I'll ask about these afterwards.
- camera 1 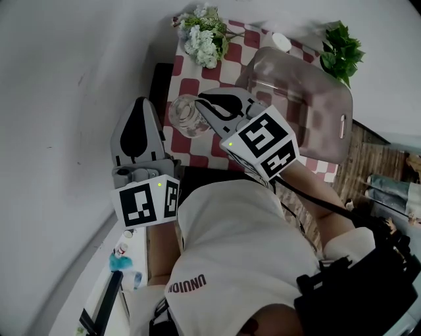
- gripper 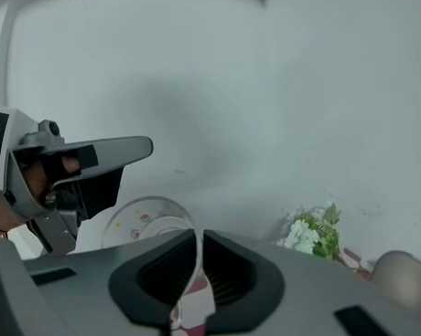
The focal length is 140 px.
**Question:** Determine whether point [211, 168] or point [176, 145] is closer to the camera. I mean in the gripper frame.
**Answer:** Point [176, 145]

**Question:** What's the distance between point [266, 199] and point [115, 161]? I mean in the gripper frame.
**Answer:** 61.7 cm

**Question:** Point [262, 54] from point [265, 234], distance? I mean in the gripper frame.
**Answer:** 75.8 cm

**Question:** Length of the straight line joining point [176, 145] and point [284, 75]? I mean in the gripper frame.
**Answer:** 45.0 cm

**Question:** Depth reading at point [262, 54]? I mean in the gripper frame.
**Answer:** 39.9 cm

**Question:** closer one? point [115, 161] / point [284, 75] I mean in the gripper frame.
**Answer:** Point [115, 161]

